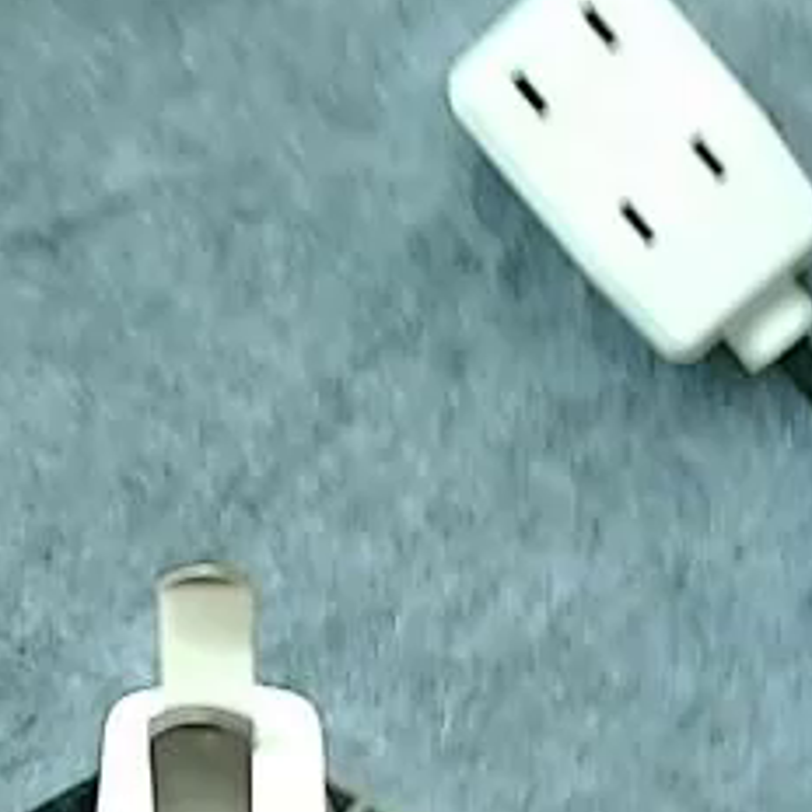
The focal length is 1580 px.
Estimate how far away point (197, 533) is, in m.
0.248
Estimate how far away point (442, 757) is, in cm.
24.6
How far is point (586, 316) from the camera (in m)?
0.232
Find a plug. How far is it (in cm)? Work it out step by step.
Pixel: (593, 96)
Edges: (518, 5), (796, 338)
Size in pixels = sqrt((796 - 518)**2 + (338 - 5)**2) = 434 px
True size ~ 6.0 cm
Depth = focal length * true size / size in pixels = 1580 * 6.0 / 434 = 21.8 cm
